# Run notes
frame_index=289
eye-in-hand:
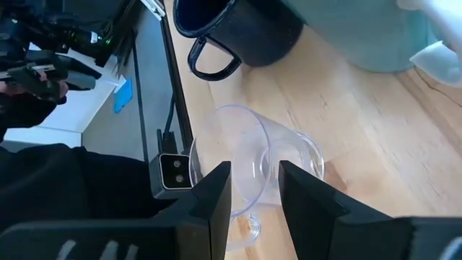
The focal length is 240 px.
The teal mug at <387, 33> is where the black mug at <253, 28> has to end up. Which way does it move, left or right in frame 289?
right
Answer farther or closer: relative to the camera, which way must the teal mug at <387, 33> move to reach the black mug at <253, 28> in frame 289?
farther
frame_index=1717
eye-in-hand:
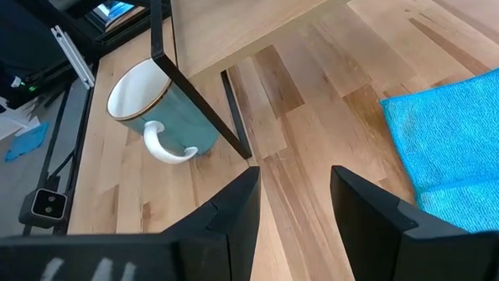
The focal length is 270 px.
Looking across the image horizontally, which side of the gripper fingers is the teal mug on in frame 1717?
left
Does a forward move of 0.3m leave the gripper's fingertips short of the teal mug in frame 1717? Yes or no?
no
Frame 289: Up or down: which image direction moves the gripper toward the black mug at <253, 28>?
up
